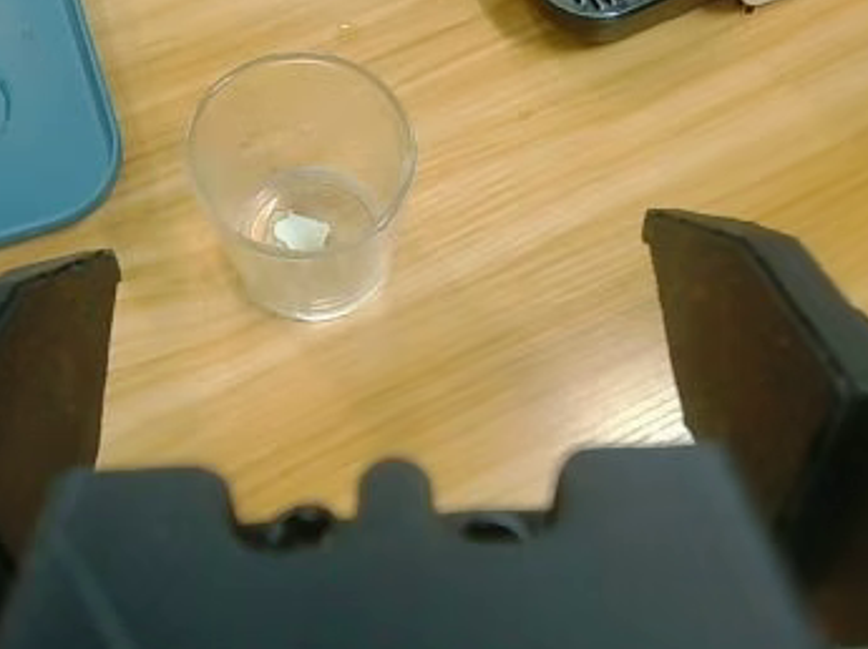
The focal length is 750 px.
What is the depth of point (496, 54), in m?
0.342
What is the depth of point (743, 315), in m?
0.094
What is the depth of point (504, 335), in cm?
30.4
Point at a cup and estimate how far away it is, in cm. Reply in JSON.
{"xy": [303, 154], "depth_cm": 32.2}
